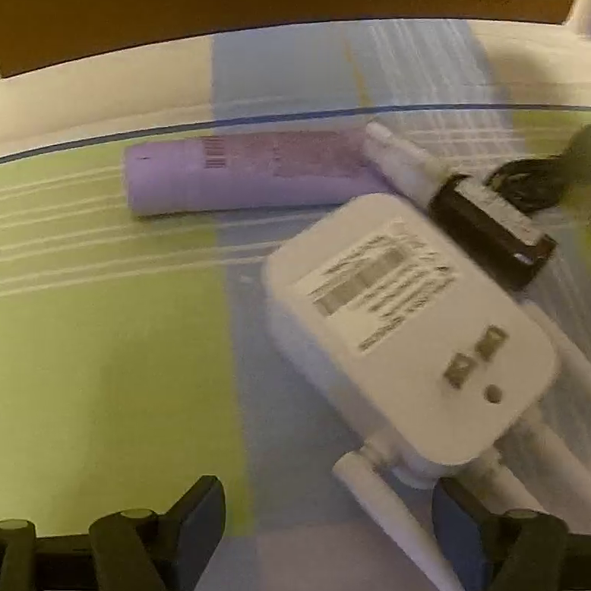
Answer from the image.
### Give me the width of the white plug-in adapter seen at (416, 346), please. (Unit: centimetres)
5.9cm

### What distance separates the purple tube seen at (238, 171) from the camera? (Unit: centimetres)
Approximately 20.1cm.

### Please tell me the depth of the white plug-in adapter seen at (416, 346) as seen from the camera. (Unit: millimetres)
Somewhere near 154mm.

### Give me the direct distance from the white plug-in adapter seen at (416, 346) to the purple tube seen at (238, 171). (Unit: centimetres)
~9.9cm

